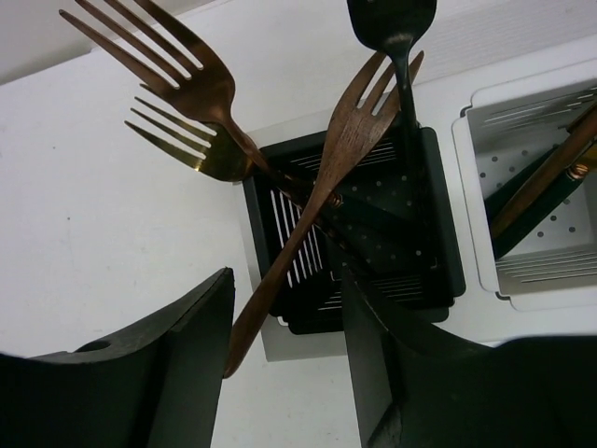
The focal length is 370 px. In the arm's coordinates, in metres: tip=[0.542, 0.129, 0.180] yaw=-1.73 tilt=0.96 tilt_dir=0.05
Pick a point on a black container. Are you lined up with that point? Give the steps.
Black container: at (312, 307)
Where the gripper would land if lowered straight down: (298, 271)
Error right in the image ≈ 0.000 m
Error up in the image ≈ -0.018 m
Image right, in the arm's axes = (cos(yaw), sin(yaw)) = (cos(-1.73), sin(-1.73)) = (-0.159, -0.987)
Image up, in the arm's axes = (-sin(yaw), cos(yaw)) = (0.987, -0.159)
Move = error right × image right + error up × image up = 0.000 × (-0.159, -0.987) + (-0.018) × (0.987, -0.159) = (-0.018, 0.003) m
New position = tip + move = (0.542, 0.129) + (-0.018, 0.003) = (0.524, 0.132) m
Distance to move = √((-0.018)² + 0.003²) = 0.018 m
Lined up (within 0.02 m)? 0.018 < 0.02, so yes
